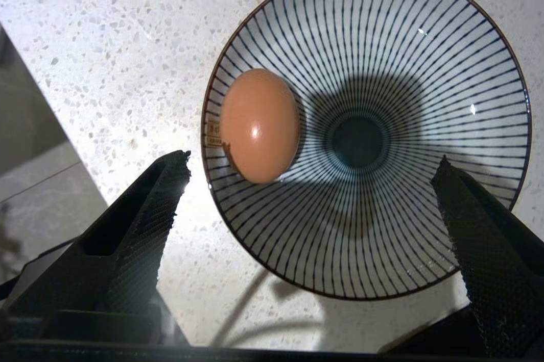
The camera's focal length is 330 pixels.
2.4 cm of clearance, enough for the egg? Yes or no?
No
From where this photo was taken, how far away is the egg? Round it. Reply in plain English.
14 cm, roughly.
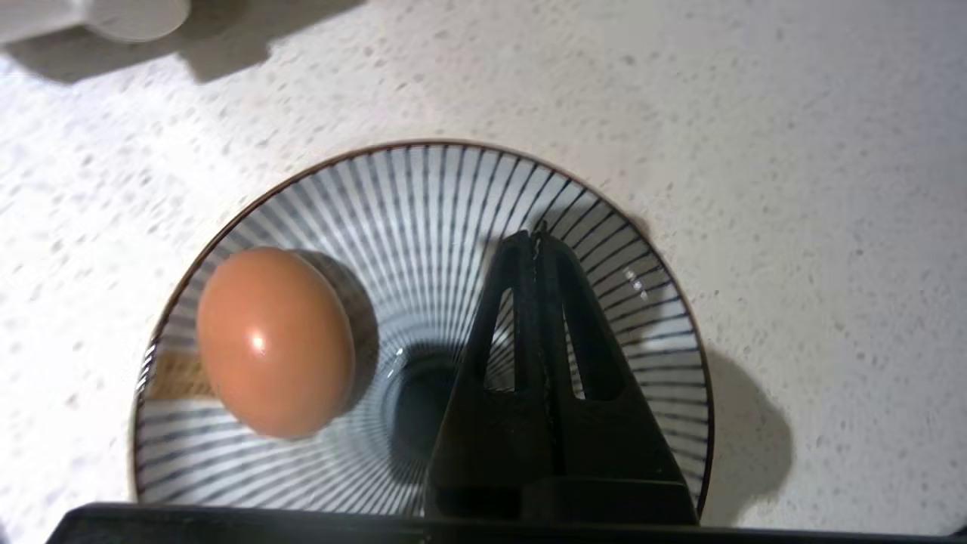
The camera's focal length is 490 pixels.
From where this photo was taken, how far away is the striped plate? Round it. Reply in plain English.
18 cm, roughly.
